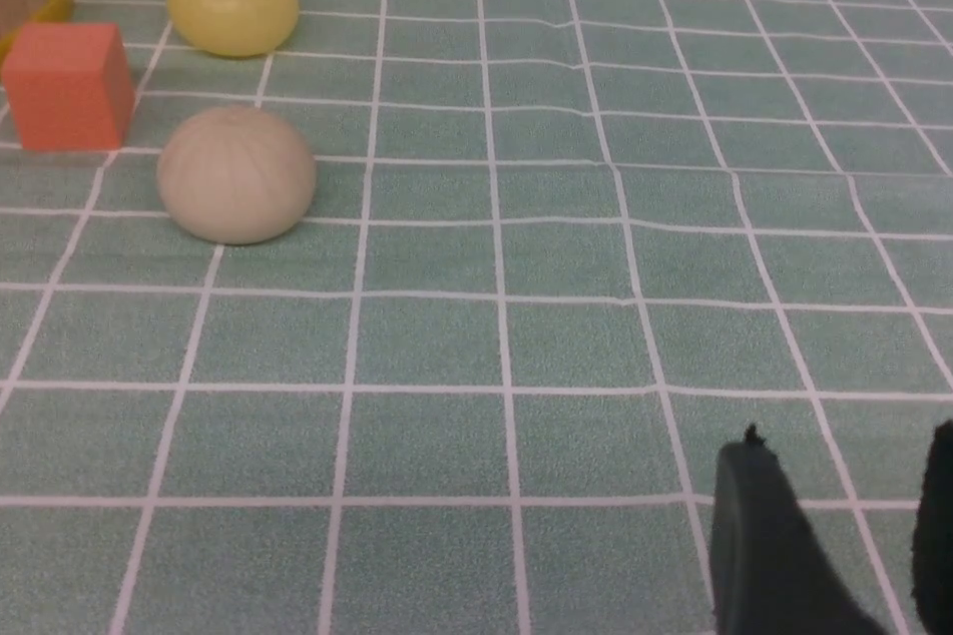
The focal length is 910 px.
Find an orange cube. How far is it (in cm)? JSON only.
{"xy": [64, 70], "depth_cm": 32.9}
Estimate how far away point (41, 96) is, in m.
0.334
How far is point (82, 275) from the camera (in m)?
0.302
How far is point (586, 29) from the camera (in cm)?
45.1
